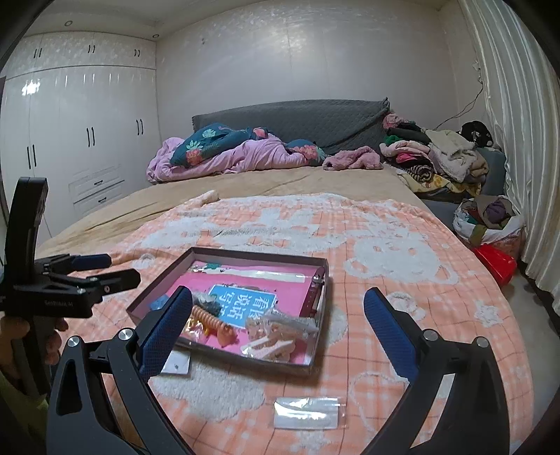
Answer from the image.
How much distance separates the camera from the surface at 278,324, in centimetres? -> 24.7
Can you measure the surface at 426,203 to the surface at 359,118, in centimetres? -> 103.5
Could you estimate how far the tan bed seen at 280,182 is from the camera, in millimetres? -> 1158
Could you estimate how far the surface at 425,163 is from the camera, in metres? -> 1.281
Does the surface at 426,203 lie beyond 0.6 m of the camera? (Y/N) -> Y
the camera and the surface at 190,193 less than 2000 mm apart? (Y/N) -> Y
